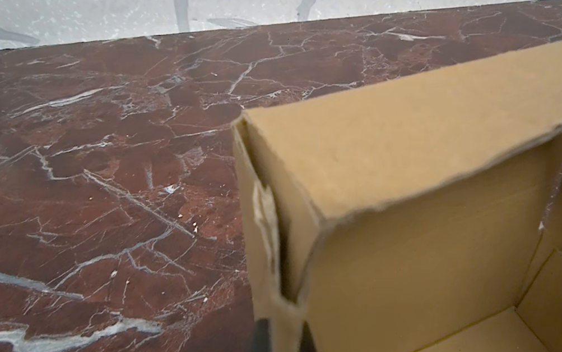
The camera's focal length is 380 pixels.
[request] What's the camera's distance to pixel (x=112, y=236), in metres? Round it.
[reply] roughly 0.29 metres
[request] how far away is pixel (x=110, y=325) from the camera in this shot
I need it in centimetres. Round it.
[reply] roughly 24 centimetres
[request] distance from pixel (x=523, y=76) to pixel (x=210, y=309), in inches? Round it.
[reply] roughly 8 inches
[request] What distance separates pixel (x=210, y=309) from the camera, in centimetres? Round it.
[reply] roughly 24 centimetres
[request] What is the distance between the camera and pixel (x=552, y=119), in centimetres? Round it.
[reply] roughly 9 centimetres
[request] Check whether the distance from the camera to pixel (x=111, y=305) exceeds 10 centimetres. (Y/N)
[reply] Y
